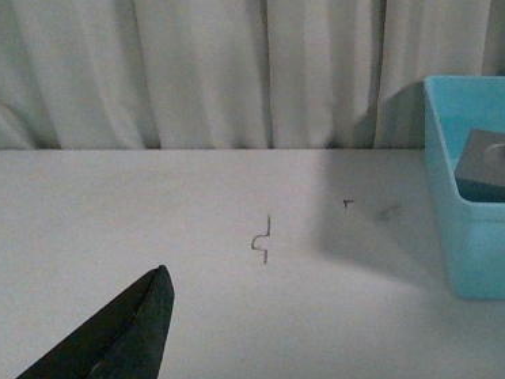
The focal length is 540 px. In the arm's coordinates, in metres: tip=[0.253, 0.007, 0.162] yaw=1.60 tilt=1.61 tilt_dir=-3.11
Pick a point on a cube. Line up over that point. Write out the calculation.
Cube: at (502, 166)
Spot straight below the gripper: below the image
Error right in the image ≈ 0.146 m
Error up in the image ≈ 0.344 m
Image right, in the arm's axes = (cos(yaw), sin(yaw)) = (cos(1.60), sin(1.60)) = (-0.029, 1.000)
Image up, in the arm's axes = (-sin(yaw), cos(yaw)) = (-1.000, -0.029)
Move = error right * image right + error up * image up = 0.146 * (-0.029, 1.000) + 0.344 * (-1.000, -0.029) = (-0.348, 0.136) m
Target = tip + move = (0.253, 0.007) + (-0.348, 0.136) = (-0.095, 0.143) m
Distance to move = sqrt((-0.348)^2 + 0.136^2) = 0.374 m
Already lined up (within 0.02 m)? 0.374 >= 0.02, so no
